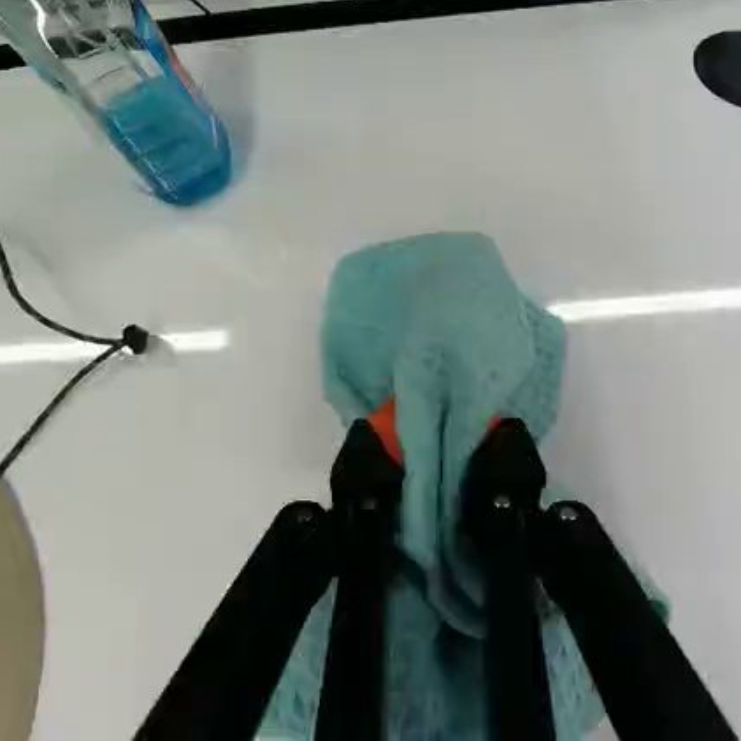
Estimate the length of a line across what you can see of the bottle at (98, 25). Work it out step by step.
True size: about 6.1 cm
Opposite edges: (33, 69), (137, 0)
Size in the image = sqrt((137 - 33)^2 + (69 - 0)^2) = 125 px
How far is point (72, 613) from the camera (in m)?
0.21
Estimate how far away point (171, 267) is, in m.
0.28
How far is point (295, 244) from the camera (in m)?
0.28
